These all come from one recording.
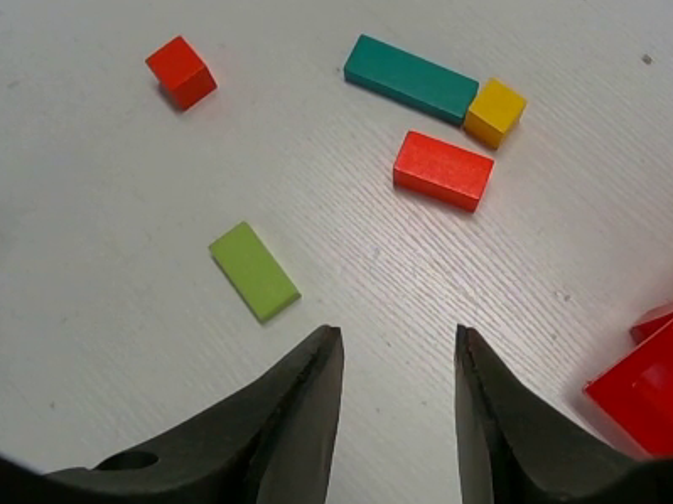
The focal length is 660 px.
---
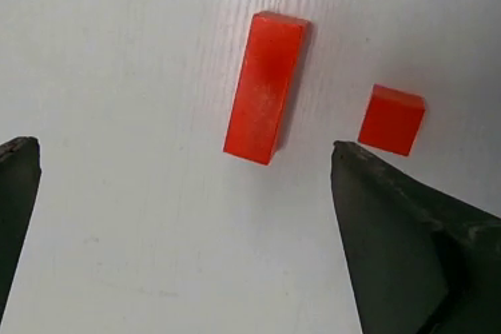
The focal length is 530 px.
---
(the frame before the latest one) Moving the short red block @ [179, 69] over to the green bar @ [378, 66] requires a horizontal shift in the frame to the right.
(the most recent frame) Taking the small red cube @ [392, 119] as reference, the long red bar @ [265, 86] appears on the left side in the photo.
